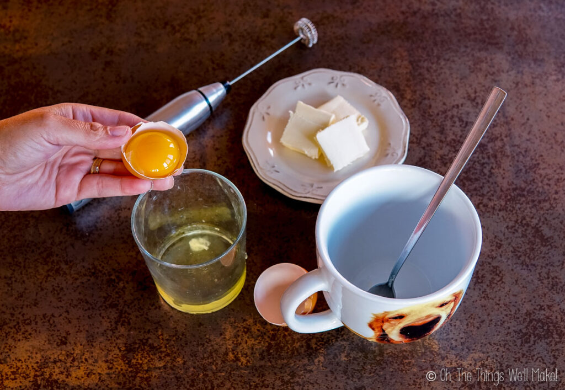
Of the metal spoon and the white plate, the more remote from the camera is the white plate.
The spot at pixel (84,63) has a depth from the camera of 72 centimetres.
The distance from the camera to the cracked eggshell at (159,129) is 57 centimetres.
